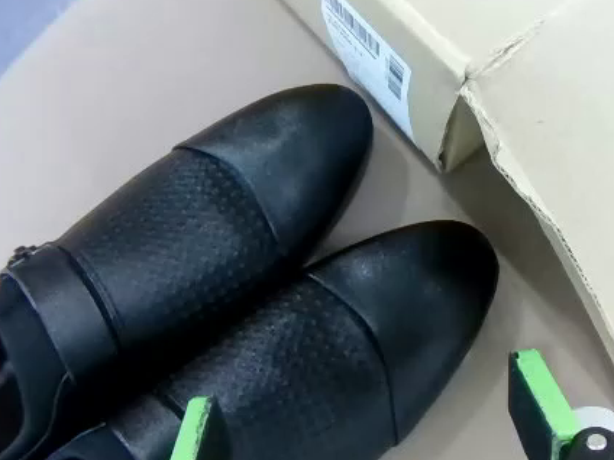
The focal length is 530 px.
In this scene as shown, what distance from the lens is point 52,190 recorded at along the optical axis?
0.957 feet

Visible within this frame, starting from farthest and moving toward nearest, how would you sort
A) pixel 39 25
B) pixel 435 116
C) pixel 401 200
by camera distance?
1. pixel 39 25
2. pixel 401 200
3. pixel 435 116

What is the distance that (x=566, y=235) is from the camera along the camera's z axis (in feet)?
0.45

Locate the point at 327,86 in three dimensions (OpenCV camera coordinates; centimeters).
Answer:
(0.9, -6.6, 23.5)

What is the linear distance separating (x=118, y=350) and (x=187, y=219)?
59mm

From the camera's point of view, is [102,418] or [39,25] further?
[39,25]

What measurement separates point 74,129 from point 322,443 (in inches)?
8.97

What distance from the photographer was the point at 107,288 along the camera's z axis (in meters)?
0.19

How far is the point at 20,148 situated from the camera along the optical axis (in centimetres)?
30.1

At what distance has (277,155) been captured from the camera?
219 millimetres

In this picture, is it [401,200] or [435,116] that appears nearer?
[435,116]

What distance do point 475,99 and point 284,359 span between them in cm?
11.8

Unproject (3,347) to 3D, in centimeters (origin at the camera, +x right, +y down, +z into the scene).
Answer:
(-11.2, 4.4, 16.9)

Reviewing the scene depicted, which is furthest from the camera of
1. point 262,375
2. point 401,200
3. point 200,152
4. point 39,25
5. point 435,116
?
point 39,25

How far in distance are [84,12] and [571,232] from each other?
312 millimetres

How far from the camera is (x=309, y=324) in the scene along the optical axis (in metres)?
0.20

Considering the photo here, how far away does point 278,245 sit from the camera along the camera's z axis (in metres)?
0.21

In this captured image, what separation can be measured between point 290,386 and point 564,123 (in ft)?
0.43

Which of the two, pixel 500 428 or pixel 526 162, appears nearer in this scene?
pixel 526 162

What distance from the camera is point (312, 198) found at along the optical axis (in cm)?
21.9

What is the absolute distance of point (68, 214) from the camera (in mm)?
287

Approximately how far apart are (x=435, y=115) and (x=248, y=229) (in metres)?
0.09

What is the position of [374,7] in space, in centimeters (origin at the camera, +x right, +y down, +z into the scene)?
(2.0, -6.6, 14.5)
